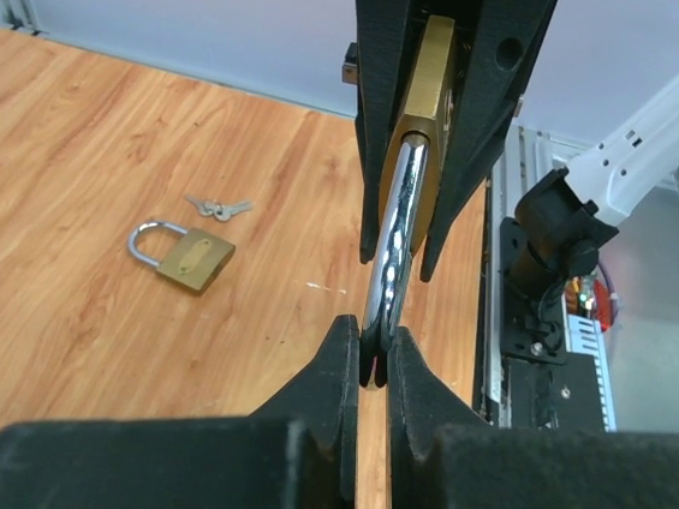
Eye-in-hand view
How do pixel 142,353 and pixel 144,121 compare, which is closer to the camera?
Answer:
Pretty sure it's pixel 142,353.
More than 0.2 m between the camera and pixel 564,243? Return a boolean.
Answer:
True
Is pixel 325,23 less than 0.9 m from the camera? Return a boolean.
Answer:
True
If I'm looking through this camera, how far away is pixel 654,221, in m?
Answer:
I'd say 0.689 m.
What depth would a depth sensor at the camera report for pixel 661,210, in m?
Answer:
0.706 m or so.
